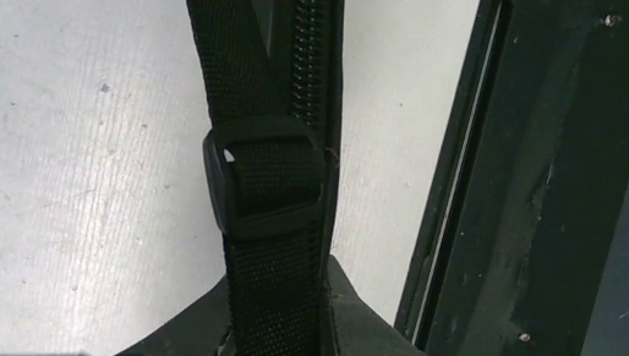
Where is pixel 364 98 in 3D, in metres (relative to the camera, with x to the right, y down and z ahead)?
(0.033, -0.053, 0.357)

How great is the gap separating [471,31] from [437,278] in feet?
0.58

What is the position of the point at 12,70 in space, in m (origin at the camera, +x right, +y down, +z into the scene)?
(-0.174, -0.062, 0.306)

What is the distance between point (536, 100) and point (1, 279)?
1.233 feet

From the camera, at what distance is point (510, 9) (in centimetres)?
37.9

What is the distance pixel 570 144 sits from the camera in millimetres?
396

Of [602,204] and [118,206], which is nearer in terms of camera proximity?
[118,206]

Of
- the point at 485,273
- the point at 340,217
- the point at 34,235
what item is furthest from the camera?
the point at 485,273

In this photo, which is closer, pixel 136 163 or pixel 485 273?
pixel 136 163

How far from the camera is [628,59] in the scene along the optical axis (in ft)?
1.32

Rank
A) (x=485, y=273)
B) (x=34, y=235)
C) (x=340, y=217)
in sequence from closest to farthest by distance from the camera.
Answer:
1. (x=34, y=235)
2. (x=340, y=217)
3. (x=485, y=273)

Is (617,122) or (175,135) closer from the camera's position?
(175,135)

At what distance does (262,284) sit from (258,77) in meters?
0.03

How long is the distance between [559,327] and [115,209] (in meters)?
0.34

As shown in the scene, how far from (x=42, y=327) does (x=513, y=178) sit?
0.33m

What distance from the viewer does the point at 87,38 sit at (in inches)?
12.37

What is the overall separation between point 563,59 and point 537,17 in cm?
3.6

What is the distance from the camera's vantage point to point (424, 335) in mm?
384

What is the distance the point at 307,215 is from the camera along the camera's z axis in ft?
0.30

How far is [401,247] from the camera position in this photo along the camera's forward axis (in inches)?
14.65

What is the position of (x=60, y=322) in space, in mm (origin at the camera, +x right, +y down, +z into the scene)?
(-157, 89, 321)

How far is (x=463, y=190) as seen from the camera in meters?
0.38

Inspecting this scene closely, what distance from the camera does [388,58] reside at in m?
0.36
